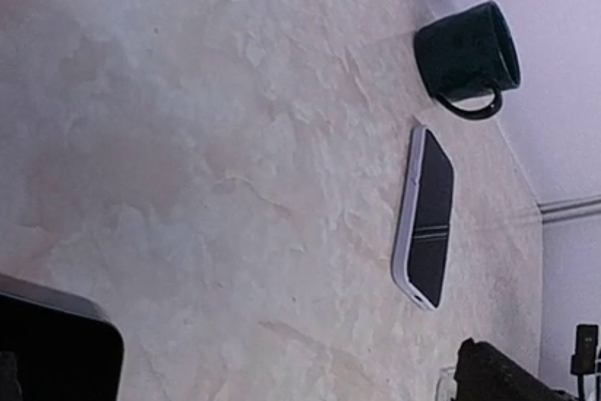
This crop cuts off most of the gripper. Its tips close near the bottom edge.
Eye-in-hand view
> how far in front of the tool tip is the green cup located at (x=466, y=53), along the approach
360 millimetres
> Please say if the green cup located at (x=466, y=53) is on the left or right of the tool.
right
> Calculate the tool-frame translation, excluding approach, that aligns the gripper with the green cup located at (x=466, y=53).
215 millimetres to the right, 44 millimetres down
